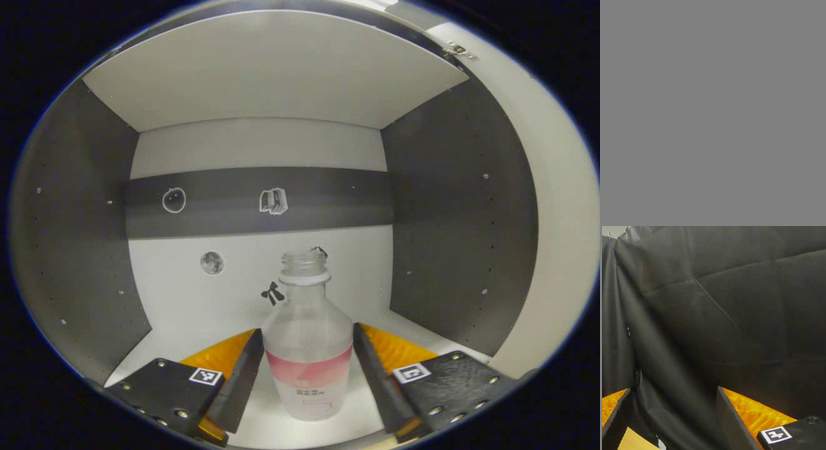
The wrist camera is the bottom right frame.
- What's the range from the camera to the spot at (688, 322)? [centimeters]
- Approx. 71.7 centimeters.
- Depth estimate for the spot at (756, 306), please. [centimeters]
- Approx. 57.7 centimeters.
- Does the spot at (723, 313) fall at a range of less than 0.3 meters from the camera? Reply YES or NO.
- NO.
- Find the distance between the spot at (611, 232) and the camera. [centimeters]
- Approx. 104.0 centimeters.
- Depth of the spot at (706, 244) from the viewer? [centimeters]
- Approx. 62.1 centimeters.
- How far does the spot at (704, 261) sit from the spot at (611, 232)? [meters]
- Approx. 1.144 meters.
